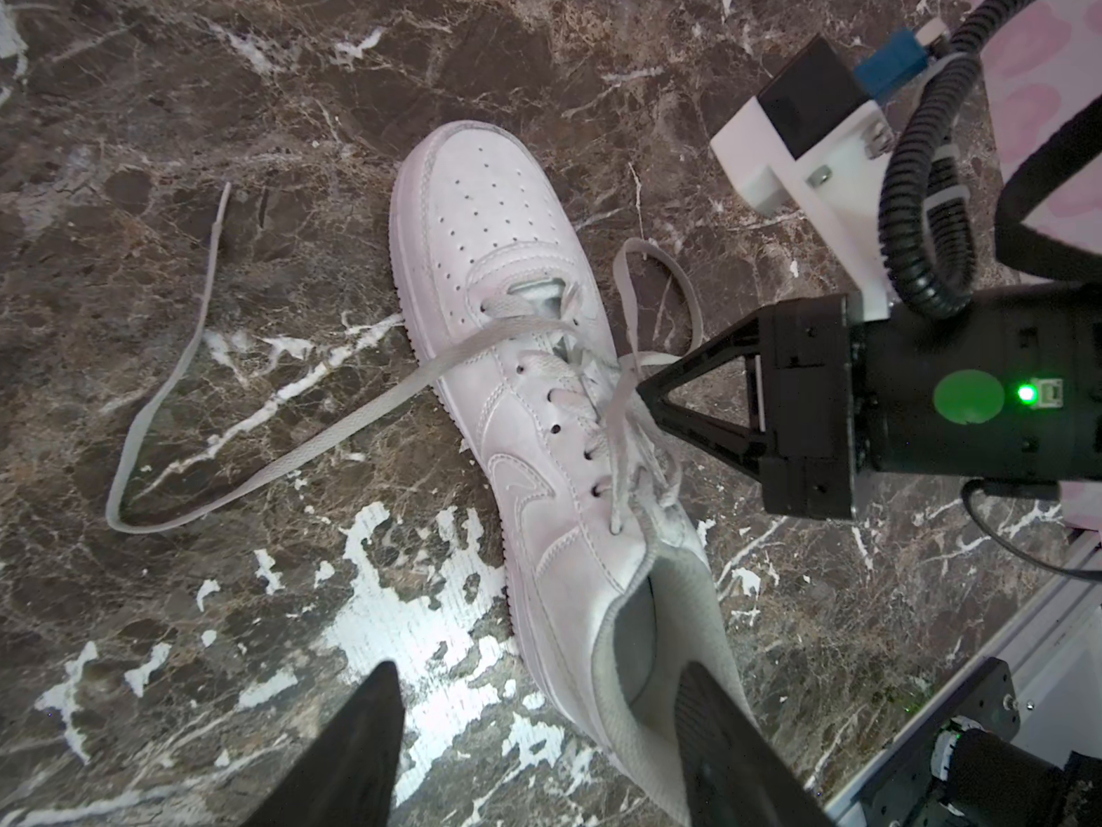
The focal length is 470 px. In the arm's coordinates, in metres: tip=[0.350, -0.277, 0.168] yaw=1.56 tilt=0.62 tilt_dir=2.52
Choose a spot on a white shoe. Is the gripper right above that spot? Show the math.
White shoe: at (612, 599)
Where the gripper would land: (412, 538)
Offset right in the image: about 0.053 m
Offset up in the image: about -0.006 m
Image right, in the arm's axes = (cos(yaw), sin(yaw)) = (cos(1.56), sin(1.56)) = (0.011, 1.000)
Image up, in the arm's axes = (-sin(yaw), cos(yaw)) = (-1.000, 0.011)
Move = offset right * image right + offset up * image up = 0.053 * (0.011, 1.000) + (-0.006) * (-1.000, 0.011) = (0.007, 0.053) m
New position = tip + move = (0.350, -0.277) + (0.007, 0.053) = (0.357, -0.224) m
Length of the move = sqrt(0.007^2 + 0.053^2) = 0.053 m
Lined up (within 0.02 m)? 0.053 >= 0.02, so no
